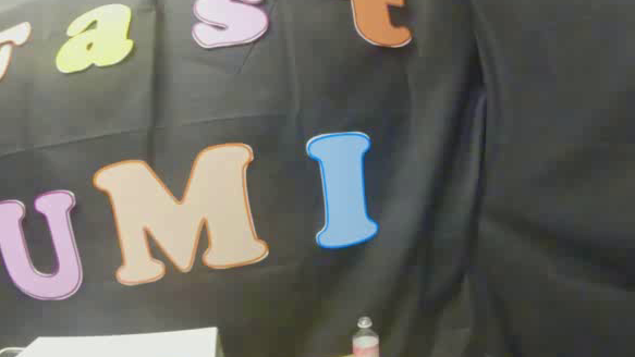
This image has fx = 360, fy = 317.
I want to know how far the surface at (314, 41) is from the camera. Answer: It's roughly 0.816 meters from the lens.
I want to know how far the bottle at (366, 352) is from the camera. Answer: It's roughly 0.646 meters from the lens.
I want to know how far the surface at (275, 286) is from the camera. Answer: It's roughly 0.762 meters from the lens.
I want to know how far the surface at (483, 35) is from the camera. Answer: It's roughly 0.897 meters from the lens.
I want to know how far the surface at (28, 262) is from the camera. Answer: It's roughly 0.611 meters from the lens.
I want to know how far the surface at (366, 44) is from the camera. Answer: It's roughly 0.856 meters from the lens.
